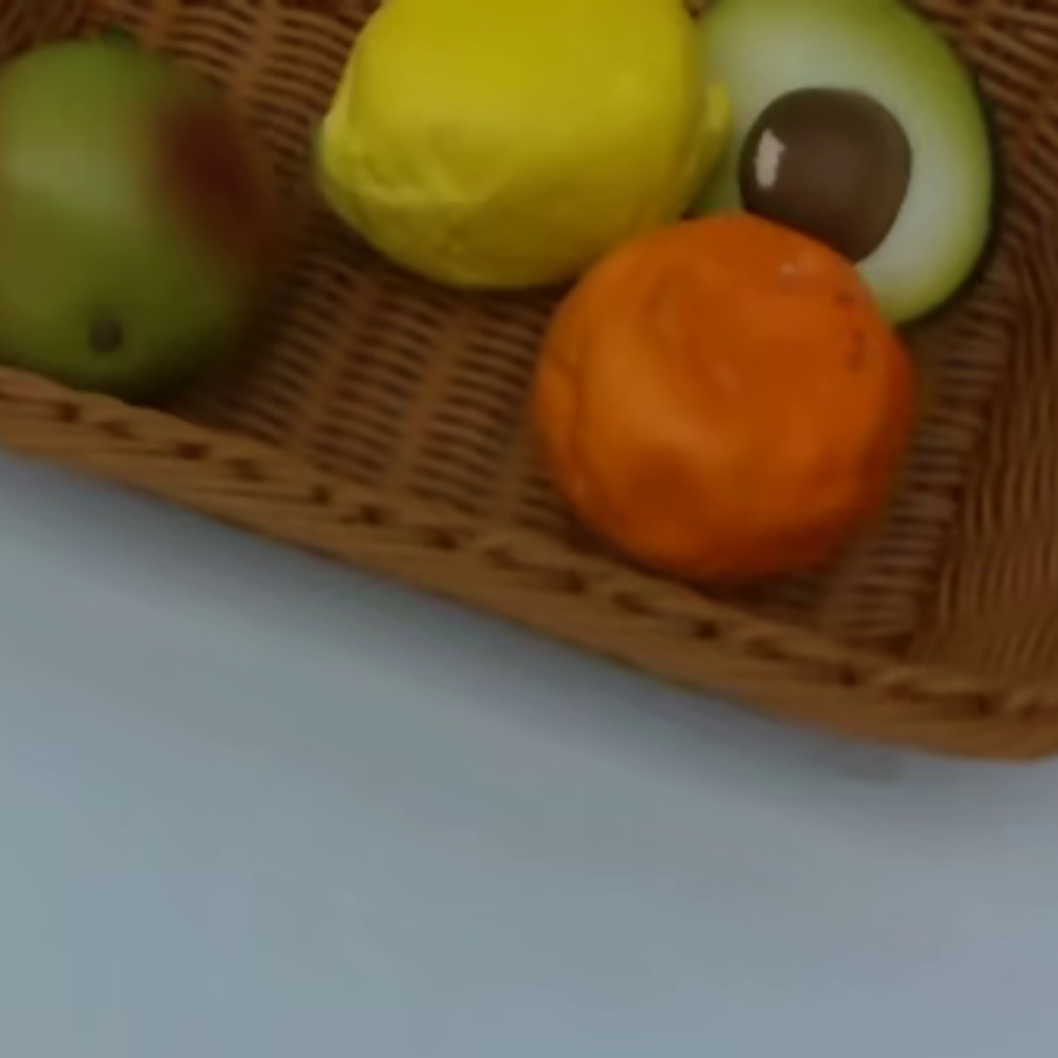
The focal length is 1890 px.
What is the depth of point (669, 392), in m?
0.363
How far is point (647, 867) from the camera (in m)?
0.398
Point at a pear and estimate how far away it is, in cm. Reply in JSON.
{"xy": [102, 196], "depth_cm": 36.0}
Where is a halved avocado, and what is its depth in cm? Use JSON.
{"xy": [858, 140], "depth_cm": 39.1}
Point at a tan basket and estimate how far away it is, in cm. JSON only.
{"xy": [1006, 615], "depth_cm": 37.9}
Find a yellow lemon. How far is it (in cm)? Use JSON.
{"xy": [502, 140], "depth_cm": 38.3}
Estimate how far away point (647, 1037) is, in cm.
38.4
